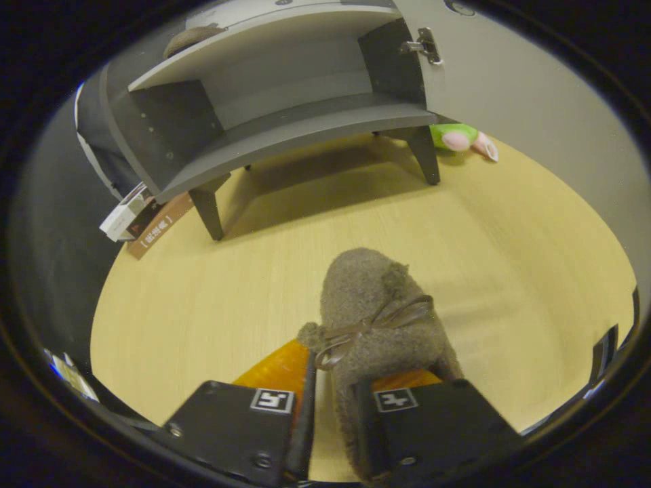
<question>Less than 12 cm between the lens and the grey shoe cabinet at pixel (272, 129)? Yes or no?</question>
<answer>no</answer>
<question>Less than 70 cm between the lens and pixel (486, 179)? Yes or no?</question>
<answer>yes</answer>
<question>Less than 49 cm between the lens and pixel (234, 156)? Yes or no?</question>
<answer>yes</answer>
